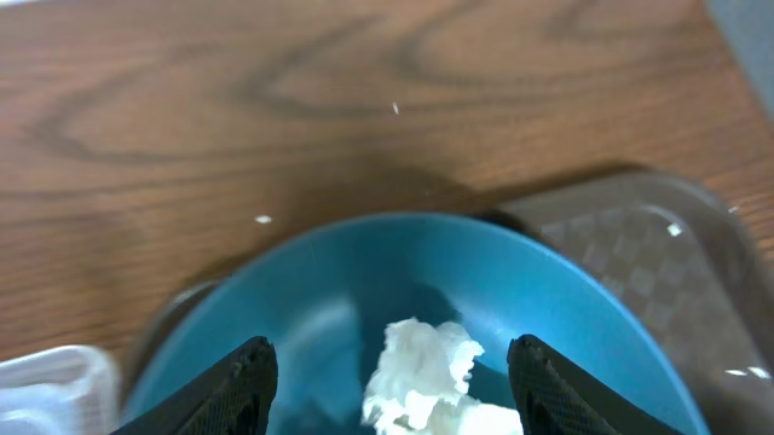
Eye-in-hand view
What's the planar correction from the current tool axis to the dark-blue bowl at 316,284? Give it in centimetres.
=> left by 3.1 / down by 2.9
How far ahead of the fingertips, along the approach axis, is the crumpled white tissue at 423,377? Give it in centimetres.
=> 3.5
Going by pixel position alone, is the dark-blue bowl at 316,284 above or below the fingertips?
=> above
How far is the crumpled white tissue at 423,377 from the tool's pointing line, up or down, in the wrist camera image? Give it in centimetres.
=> down by 4.6
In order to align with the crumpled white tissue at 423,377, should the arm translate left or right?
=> right
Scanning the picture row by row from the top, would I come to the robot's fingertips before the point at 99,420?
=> yes
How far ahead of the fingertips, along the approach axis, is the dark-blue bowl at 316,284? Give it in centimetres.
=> 7.1
